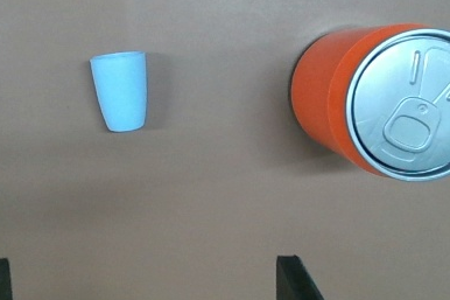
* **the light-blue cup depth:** 62.1 centimetres
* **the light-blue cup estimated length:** 11.3 centimetres
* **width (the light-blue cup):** 6.9 centimetres
